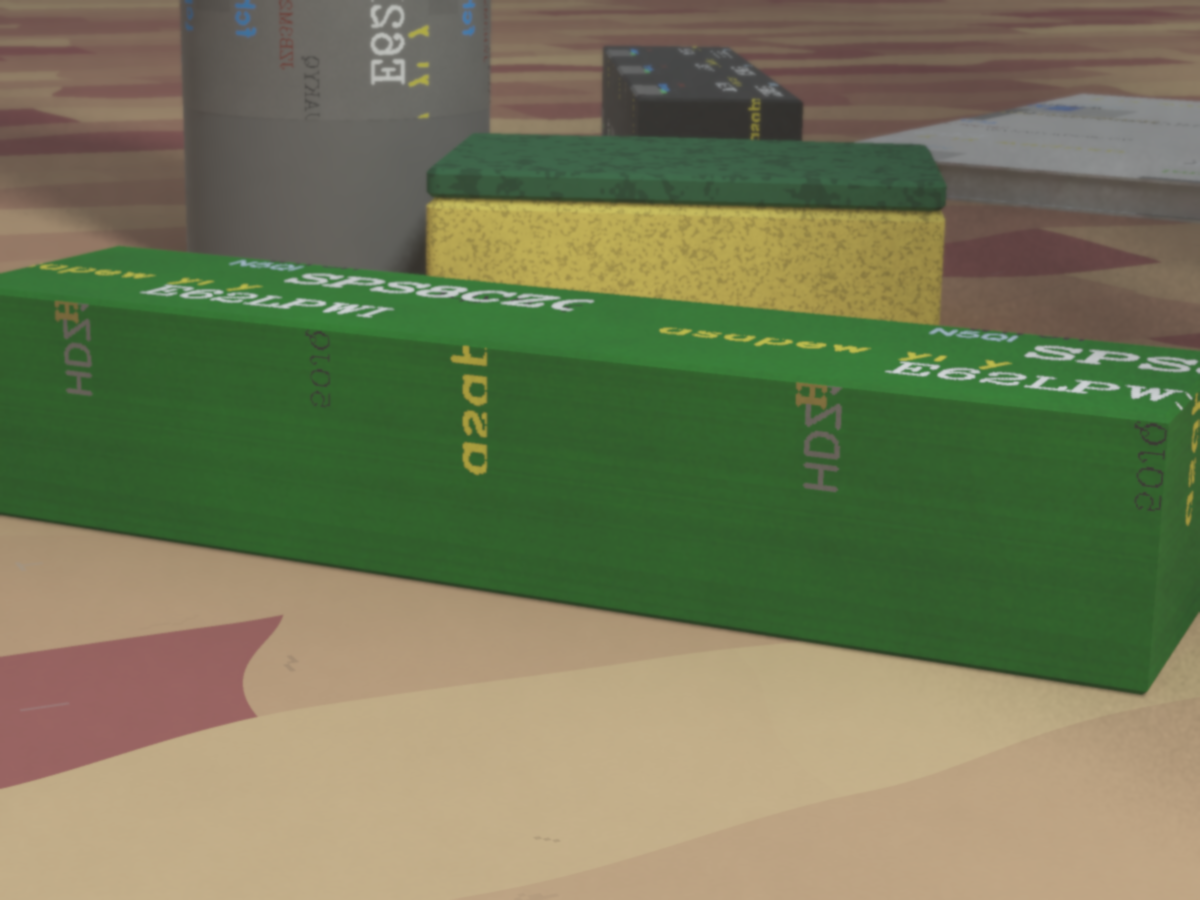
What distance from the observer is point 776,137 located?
614 millimetres

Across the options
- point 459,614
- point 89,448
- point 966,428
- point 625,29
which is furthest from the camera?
point 625,29

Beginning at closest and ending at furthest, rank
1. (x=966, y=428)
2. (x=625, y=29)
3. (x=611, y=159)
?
(x=966, y=428), (x=611, y=159), (x=625, y=29)

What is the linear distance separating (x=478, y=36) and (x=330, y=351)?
0.250 metres

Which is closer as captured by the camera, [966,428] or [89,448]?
[966,428]

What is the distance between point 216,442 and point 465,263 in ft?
0.488

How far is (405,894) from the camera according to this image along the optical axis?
225mm

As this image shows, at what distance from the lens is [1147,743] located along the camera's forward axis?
0.268 metres

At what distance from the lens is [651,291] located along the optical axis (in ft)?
1.547

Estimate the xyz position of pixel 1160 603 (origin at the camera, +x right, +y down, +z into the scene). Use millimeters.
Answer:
(69, 19, 283)

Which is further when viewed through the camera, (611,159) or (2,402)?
(611,159)

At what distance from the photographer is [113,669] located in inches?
11.27

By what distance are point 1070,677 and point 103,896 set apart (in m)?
0.125

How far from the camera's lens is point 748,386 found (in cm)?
29.5

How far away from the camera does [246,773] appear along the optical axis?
0.254 metres

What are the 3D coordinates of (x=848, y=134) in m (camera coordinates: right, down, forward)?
(0.096, -0.122, 0.886)

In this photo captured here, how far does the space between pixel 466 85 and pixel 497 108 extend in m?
0.411

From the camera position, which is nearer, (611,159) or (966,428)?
(966,428)

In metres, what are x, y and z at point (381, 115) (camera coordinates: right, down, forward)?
(-0.051, -0.078, 0.538)

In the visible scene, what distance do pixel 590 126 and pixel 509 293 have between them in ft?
1.845

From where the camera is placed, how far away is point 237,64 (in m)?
0.538

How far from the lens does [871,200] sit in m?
0.463

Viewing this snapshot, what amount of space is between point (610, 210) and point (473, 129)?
0.329 ft
